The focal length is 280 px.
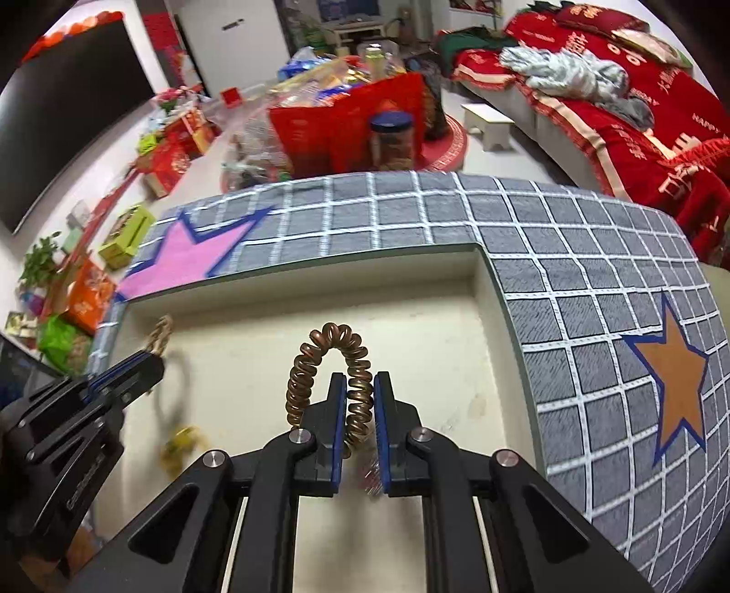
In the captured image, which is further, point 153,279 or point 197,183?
point 197,183

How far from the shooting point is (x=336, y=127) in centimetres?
45.0

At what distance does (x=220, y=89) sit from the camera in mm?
2771

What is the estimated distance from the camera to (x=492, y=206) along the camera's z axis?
22.0cm

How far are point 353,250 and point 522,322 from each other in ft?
0.452

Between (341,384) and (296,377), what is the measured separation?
20mm

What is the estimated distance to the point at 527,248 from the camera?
7.59 inches

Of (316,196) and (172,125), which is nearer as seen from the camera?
(316,196)

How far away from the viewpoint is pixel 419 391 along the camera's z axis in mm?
151

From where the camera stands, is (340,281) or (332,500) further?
(340,281)

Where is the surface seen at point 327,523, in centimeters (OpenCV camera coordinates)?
(-1.6, 11.4, 11.9)

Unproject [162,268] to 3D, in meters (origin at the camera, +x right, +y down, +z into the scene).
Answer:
(-0.216, -0.048, 0.254)

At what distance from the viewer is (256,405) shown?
0.159 meters

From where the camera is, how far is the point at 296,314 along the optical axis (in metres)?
0.187

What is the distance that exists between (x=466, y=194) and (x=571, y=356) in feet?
0.551

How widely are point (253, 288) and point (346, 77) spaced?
81.3 centimetres

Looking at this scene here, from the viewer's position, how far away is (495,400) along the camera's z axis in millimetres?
141

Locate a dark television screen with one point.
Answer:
(68,119)
